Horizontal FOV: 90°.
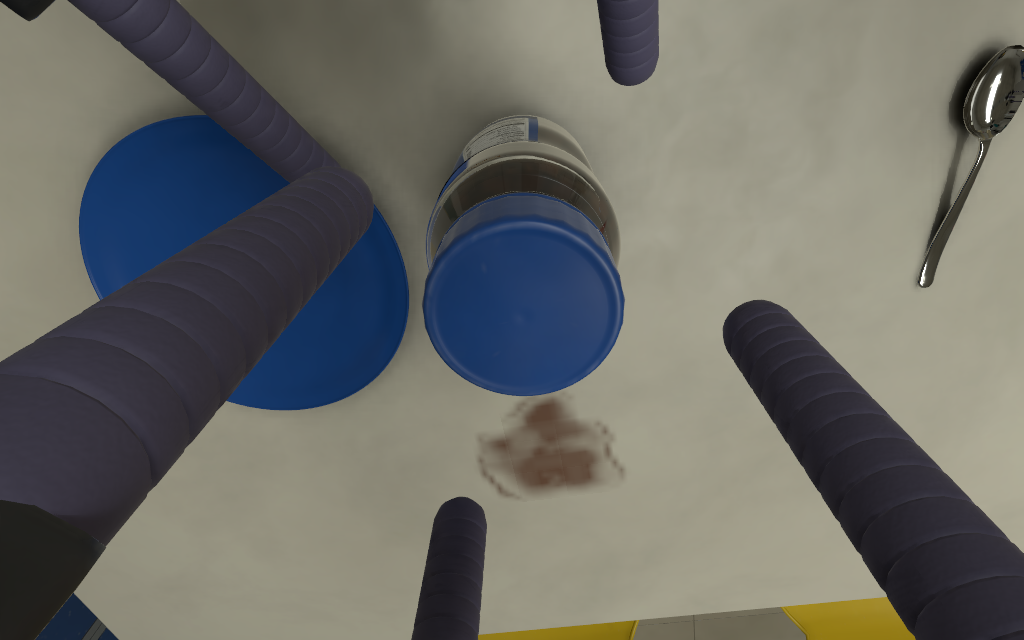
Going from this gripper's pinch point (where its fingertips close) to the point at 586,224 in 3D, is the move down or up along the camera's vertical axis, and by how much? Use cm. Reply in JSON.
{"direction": "up", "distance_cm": 4.0}

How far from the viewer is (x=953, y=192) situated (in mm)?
304

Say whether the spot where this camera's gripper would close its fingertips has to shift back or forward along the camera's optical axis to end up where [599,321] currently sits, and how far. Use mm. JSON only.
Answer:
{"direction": "forward", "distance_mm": 21}

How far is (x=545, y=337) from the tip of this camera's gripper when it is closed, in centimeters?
2.6

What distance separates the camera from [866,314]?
34.4cm

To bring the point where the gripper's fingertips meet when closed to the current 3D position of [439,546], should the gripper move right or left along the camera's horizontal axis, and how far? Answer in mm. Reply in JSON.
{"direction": "left", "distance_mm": 23}

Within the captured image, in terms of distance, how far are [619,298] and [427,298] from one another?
0.06 m

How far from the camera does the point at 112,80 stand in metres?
0.28

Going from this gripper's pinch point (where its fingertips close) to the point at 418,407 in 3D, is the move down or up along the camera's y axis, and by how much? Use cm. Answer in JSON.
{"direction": "down", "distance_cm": 5.7}

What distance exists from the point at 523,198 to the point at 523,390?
6.4 centimetres

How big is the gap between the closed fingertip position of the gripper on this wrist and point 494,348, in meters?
0.03

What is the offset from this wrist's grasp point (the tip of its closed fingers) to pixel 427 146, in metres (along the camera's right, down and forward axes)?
(-0.051, -0.111, 0.156)

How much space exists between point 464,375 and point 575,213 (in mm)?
65

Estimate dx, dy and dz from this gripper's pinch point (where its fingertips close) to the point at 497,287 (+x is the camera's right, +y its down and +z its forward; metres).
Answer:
(-0.006, -0.020, 0.015)

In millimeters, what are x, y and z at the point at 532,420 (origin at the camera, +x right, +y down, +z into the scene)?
(16, 77, 393)

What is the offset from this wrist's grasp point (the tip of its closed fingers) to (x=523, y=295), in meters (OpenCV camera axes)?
(0.002, -0.018, 0.017)

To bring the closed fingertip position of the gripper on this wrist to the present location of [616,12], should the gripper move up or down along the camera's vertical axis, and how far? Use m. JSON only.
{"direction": "up", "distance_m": 0.095}

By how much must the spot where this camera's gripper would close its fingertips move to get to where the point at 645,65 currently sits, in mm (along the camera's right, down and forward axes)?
(40, -89, 18)

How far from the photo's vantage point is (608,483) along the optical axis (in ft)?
1.39

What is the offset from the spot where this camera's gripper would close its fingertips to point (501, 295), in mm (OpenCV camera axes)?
(-5, -18, 17)
